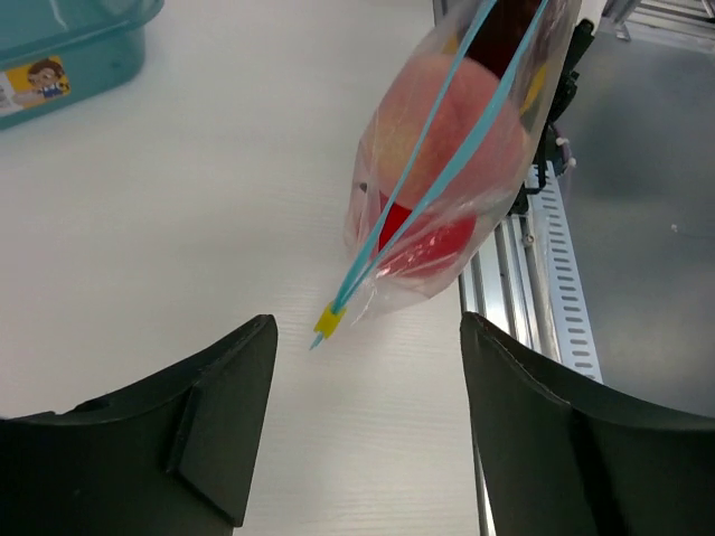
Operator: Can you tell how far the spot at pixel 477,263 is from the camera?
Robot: approx. 42.7 cm
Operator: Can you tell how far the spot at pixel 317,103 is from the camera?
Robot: approx. 47.6 cm
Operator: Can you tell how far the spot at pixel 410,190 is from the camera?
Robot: approx. 18.7 cm
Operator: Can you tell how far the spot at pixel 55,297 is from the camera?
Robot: approx. 33.6 cm
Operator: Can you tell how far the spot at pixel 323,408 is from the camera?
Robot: approx. 33.8 cm
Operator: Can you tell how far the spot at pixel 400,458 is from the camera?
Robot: approx. 33.3 cm
